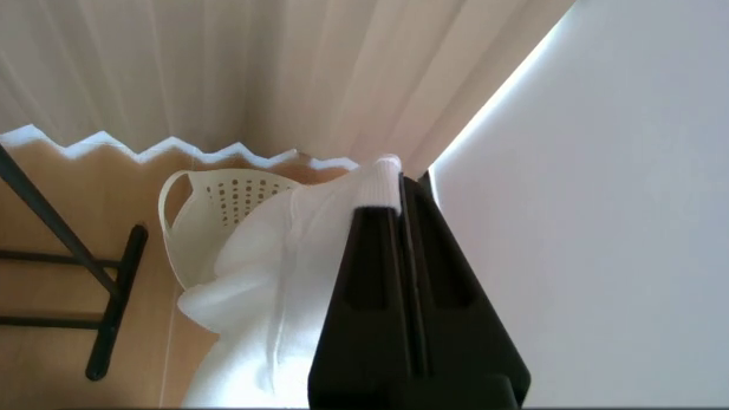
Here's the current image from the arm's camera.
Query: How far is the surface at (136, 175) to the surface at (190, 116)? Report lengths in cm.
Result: About 25.9cm
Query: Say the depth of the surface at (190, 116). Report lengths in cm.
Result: About 113.7cm
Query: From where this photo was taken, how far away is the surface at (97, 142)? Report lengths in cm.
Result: About 119.2cm
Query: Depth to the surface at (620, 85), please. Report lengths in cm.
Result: About 74.0cm
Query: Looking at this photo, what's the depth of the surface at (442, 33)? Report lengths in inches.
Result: About 36.2in
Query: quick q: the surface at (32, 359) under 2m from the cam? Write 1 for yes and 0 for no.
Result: 1
